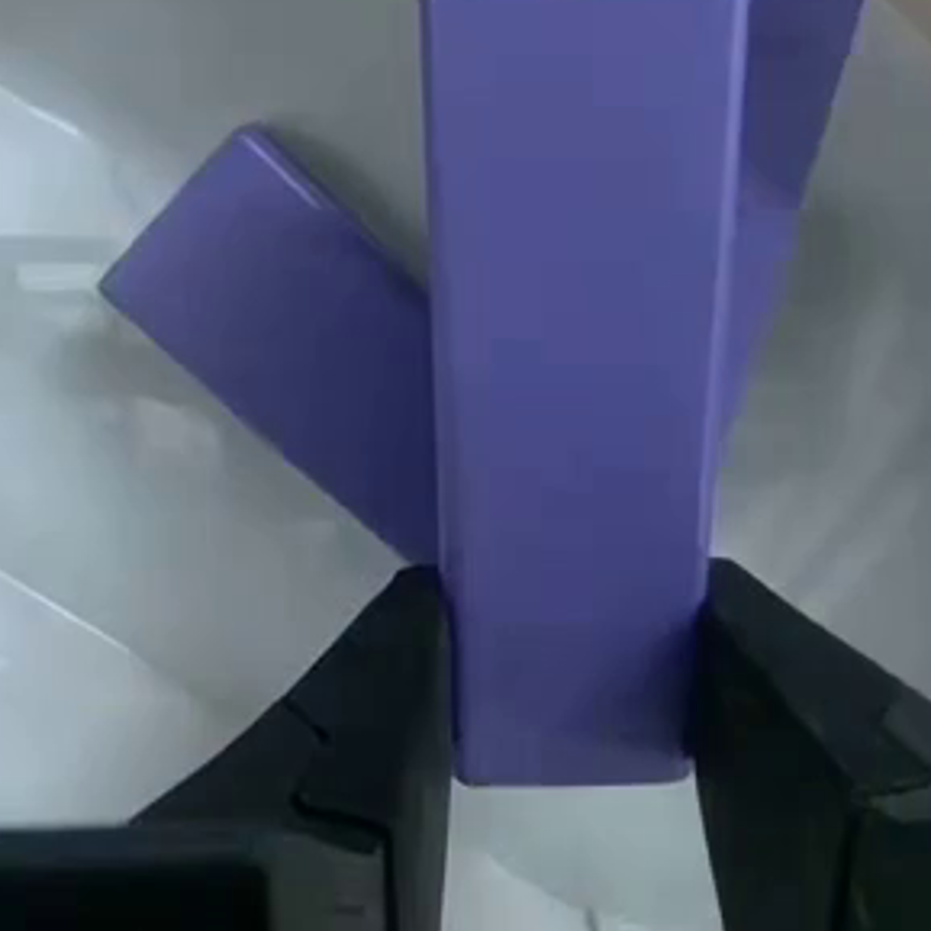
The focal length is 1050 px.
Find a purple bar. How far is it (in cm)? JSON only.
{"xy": [584, 53], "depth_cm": 7.7}
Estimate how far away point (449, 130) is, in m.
0.080
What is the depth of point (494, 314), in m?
0.084
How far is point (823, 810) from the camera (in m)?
0.063
